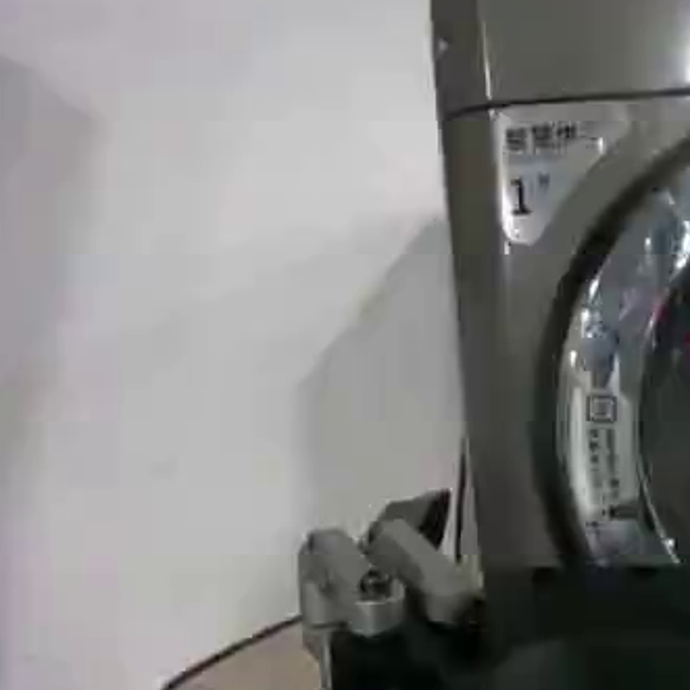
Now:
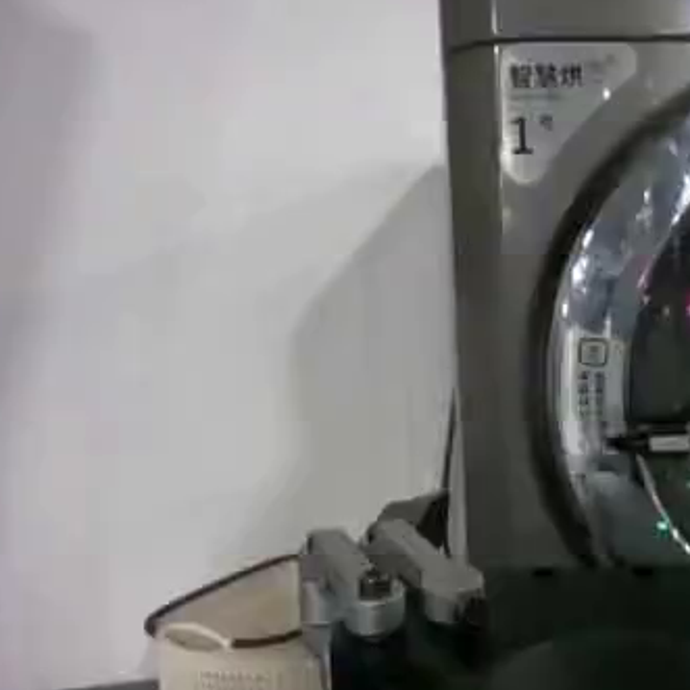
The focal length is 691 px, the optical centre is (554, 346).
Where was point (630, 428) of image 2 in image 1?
[641, 483]
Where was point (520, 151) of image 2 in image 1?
[518, 211]
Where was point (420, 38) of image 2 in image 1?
[413, 94]
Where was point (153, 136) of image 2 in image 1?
[155, 204]
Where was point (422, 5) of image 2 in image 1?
[413, 62]
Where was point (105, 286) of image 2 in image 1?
[112, 354]
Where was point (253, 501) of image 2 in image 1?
[266, 562]
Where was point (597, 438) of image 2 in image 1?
[609, 496]
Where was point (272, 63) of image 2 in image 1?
[269, 126]
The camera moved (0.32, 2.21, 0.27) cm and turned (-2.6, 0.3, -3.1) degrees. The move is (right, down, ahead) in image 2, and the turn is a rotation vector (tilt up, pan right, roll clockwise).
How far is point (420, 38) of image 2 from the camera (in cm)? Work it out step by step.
Match in image 1: (413, 94)
Lens distortion: small
Without the rotation = (413, 94) rotated by (2.6, -0.3, 3.1) degrees = (422, 50)
Disparity in y = 50 - 38 = 12 px
Pixels from centre = 50 - 346 = -296 px
Depth = (focal length · move down - pixels from centre · move ahead) / disparity = (691 · 2.21 - (-296) · 0.27) / 12 = (1527.11 - (-79.92)) / 12 = 1607.03 / 12 = 133.9 cm
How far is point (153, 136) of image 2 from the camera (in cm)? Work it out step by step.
Match in image 1: (155, 204)
Lens distortion: small
Without the rotation = (155, 204) rotated by (2.6, -0.3, 3.1) degrees = (155, 149)
Disparity in y = 149 - 136 = 13 px
Pixels from centre = 149 - 346 = -197 px
Depth = (focal length · move down - pixels from centre · move ahead) / disparity = (691 · 2.21 - (-197) · 0.27) / 13 = (1527.11 - (-53.19)) / 13 = 1580.3 / 13 = 121.6 cm
